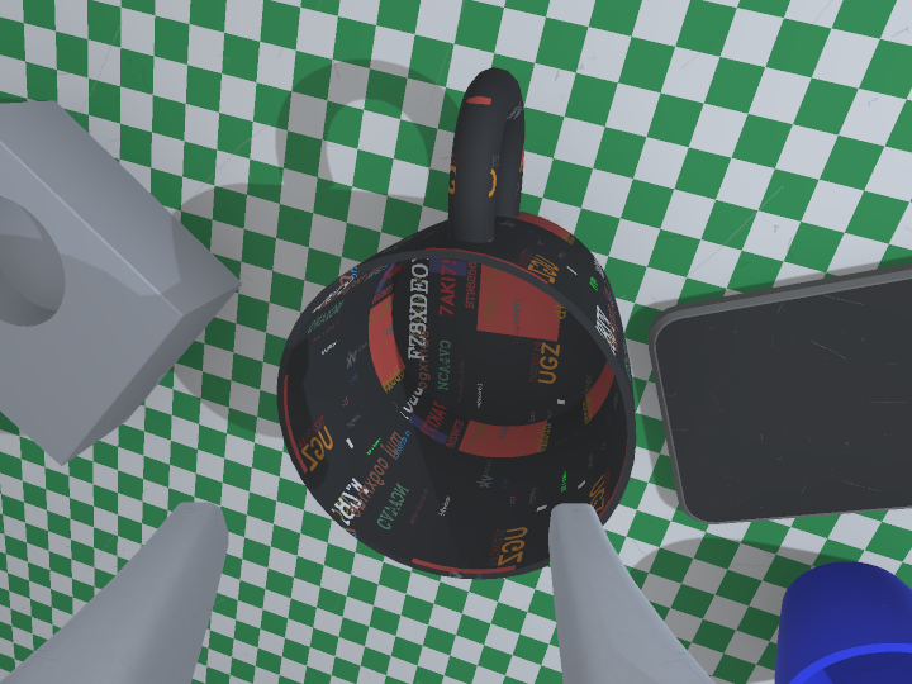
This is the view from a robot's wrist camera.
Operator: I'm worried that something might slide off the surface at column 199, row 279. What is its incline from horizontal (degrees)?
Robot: 90 degrees
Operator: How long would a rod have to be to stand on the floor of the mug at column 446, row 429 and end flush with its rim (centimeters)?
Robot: 6.6 centimetres
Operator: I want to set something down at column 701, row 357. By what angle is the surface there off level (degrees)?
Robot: 0 degrees
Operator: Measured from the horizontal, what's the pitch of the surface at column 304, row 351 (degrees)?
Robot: 89 degrees
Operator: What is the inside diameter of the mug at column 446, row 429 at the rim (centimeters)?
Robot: 7.7 centimetres
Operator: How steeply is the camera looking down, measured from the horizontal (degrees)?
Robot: 65 degrees
